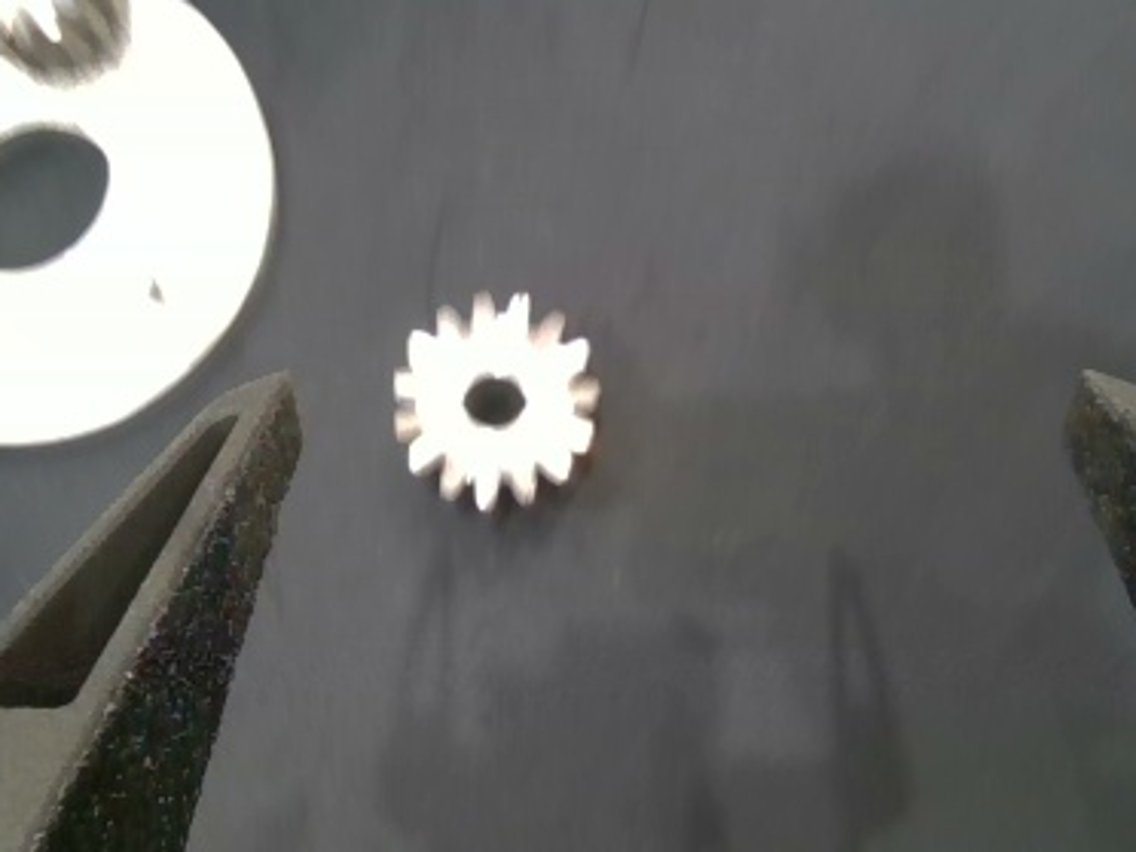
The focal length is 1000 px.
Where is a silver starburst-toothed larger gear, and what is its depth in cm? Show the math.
Location: (493, 386)
Edges: (401, 403), (597, 403)
Apparent span = 597 − 401 = 196 px
Real span ≈ 4.9 cm
Depth = focal length × real span ÷ apparent span = 1000 × 4.9 ÷ 196 = 25.0 cm
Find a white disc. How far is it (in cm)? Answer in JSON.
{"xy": [38, 352], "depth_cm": 27.2}
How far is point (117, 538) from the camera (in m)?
0.10
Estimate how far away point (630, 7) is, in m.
0.29
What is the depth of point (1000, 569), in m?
0.26
